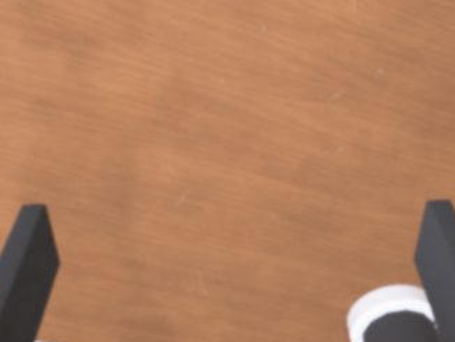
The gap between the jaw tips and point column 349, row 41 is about 33.0 cm.
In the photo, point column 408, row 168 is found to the right of the gripper.
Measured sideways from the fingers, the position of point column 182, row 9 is 3.5 cm to the left.
